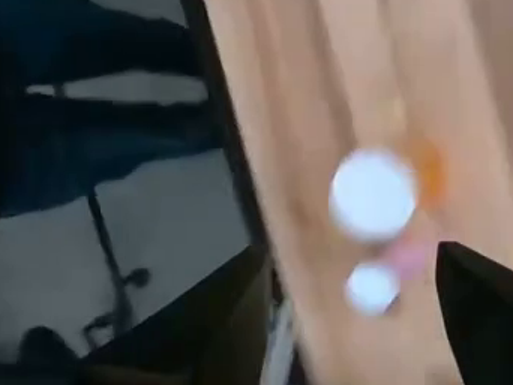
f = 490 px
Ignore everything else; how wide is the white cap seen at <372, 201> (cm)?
4.6
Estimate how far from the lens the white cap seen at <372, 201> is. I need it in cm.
25.1
